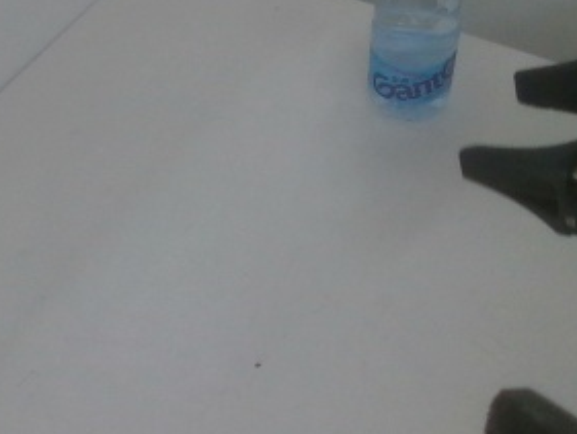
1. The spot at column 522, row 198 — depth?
534 millimeters
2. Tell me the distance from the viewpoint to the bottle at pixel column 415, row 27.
669 millimeters
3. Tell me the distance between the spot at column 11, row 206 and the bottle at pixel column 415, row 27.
342 millimeters
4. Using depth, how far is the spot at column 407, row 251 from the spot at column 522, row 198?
152 millimeters
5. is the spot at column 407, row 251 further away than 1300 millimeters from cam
No
